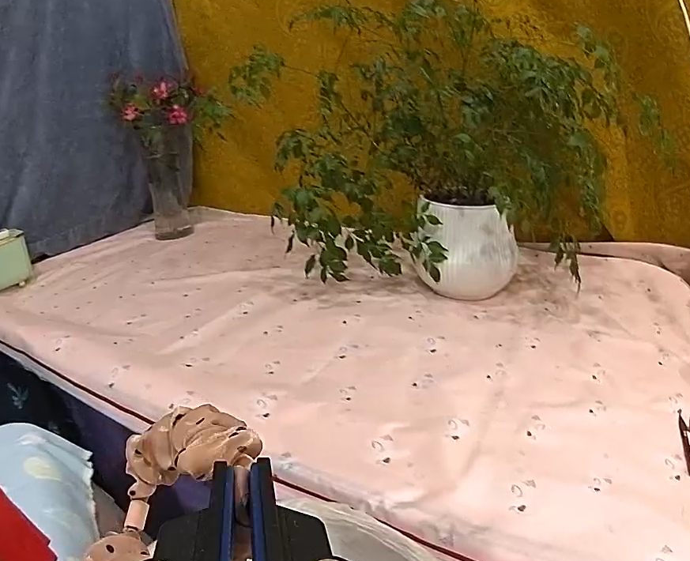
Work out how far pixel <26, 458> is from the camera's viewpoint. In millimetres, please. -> 421 millimetres.
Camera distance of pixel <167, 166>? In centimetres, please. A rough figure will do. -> 112 centimetres.
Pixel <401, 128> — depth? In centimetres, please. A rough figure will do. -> 66 centimetres.
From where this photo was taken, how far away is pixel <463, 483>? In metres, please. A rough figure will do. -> 0.35 metres.
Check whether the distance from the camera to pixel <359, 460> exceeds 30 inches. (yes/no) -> No.
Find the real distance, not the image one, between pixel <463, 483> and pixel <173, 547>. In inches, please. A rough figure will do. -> 12 inches.
